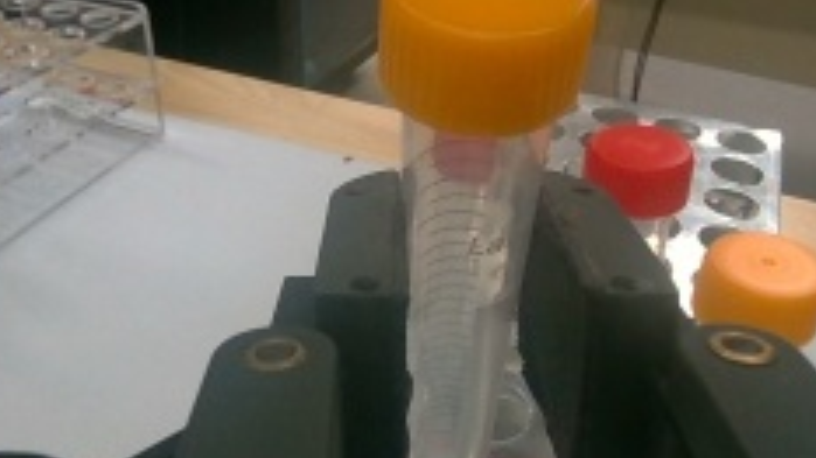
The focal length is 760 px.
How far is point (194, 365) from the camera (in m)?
0.282
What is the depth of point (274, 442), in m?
0.061
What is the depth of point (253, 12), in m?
1.516
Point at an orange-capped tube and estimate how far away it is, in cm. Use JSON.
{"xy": [761, 281], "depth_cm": 12.4}
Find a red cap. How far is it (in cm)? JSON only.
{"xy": [639, 155], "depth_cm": 14.6}
